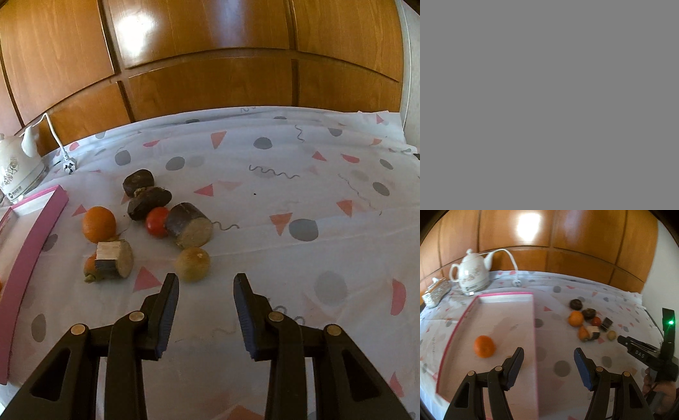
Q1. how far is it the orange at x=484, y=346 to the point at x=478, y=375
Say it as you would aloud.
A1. Eighty-seven millimetres.

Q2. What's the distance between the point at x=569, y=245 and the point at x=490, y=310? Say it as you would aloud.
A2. Four hundred forty-four millimetres.

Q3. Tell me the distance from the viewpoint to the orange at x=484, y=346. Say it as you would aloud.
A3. One hundred thirty-five millimetres.

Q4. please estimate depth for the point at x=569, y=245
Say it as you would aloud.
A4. Three hundred sixty-four millimetres.

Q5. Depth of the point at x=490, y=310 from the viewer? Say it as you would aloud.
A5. Two hundred forty-five millimetres.

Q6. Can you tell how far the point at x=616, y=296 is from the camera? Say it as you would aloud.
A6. Three hundred eighty-seven millimetres.

